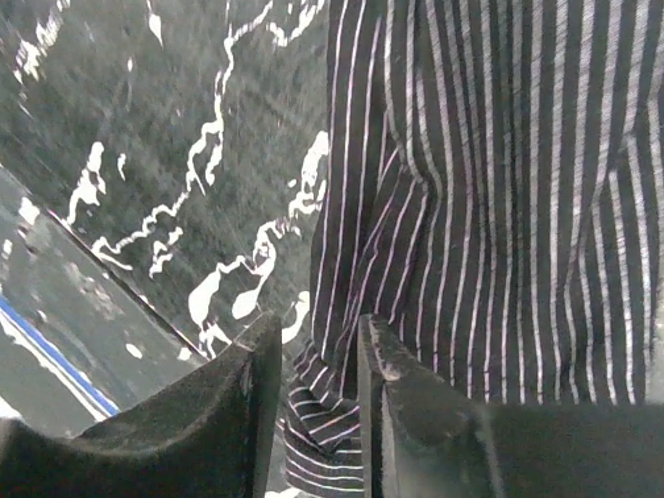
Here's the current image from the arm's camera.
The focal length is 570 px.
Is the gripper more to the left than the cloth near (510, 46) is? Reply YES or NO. YES
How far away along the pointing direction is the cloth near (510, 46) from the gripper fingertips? Roughly 5.2 cm ahead of the tips.
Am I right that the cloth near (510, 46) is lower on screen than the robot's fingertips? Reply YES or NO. NO.
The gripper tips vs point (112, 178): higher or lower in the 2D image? The gripper tips are lower in the 2D image.
